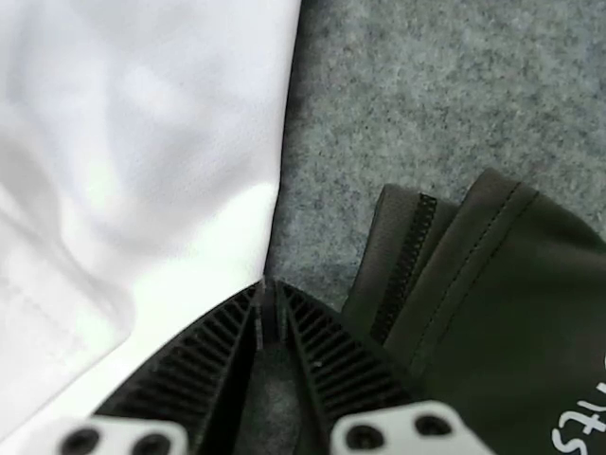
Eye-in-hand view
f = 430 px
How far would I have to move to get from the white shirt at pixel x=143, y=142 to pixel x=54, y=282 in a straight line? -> roughly 5.0 cm
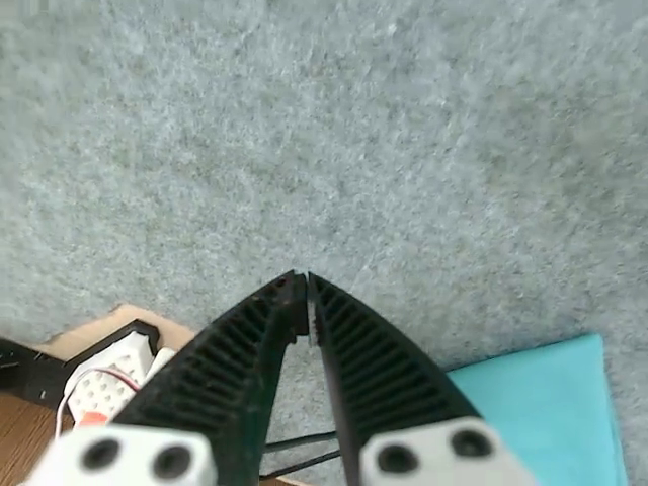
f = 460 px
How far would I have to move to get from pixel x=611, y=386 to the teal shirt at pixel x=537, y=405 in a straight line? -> roughly 5.4 cm
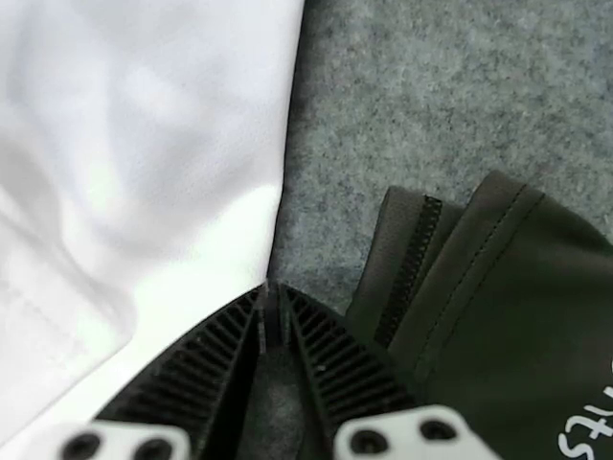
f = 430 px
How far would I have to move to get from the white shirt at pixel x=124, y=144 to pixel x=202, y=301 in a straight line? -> roughly 5.2 cm
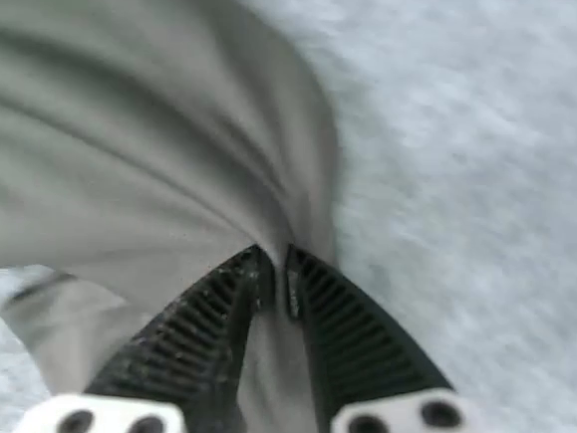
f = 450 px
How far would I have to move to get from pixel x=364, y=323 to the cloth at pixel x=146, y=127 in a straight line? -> roughly 10.6 cm
